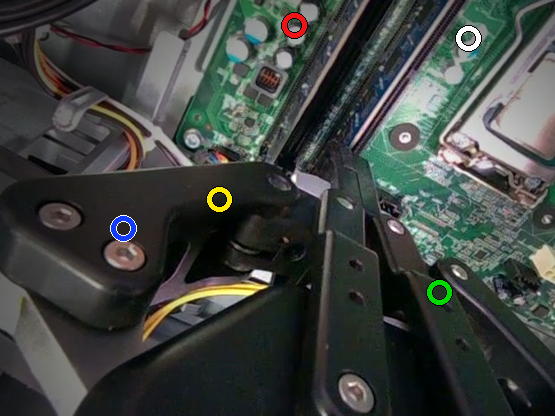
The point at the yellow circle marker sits 102 mm from the camera.
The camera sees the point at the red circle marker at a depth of 149 mm.
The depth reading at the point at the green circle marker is 98 mm.
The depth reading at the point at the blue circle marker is 81 mm.
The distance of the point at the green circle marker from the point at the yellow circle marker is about 53 mm.
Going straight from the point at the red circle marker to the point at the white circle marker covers 62 mm.
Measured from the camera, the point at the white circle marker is 155 mm away.
